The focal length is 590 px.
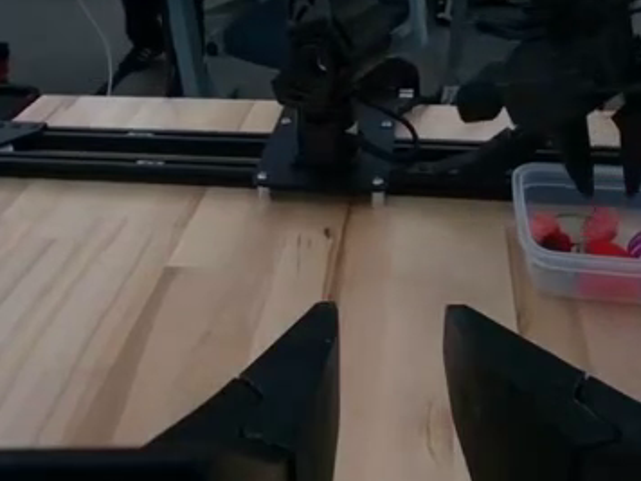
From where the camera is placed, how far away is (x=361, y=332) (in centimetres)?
42.3

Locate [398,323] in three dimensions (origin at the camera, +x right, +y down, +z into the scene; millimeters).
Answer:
(58, 61, 427)

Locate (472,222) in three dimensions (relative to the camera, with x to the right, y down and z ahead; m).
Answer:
(0.135, -0.016, 0.514)

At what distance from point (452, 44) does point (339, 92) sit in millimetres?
2209

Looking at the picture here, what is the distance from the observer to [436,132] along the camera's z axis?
2.097 feet

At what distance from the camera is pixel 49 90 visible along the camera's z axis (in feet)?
8.591

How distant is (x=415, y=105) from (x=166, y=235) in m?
0.329

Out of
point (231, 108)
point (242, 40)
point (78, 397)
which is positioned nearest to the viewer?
point (78, 397)

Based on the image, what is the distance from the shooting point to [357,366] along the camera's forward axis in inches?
15.69

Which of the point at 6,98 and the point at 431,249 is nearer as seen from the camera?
the point at 431,249

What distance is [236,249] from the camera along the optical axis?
0.503 m

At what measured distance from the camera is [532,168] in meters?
0.478

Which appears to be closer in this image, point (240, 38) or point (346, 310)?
point (346, 310)

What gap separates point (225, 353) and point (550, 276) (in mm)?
242

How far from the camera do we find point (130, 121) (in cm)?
68.4

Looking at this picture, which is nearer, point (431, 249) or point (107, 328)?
point (107, 328)

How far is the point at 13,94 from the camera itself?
2.529m

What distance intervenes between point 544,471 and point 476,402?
22mm

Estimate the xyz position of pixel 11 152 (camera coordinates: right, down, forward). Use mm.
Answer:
(-326, -93, 621)

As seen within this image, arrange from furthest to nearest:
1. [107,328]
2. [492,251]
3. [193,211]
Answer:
[193,211] > [492,251] > [107,328]

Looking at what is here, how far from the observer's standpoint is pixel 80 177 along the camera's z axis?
0.601 metres

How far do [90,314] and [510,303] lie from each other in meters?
0.320

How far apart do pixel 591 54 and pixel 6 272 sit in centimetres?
47.4
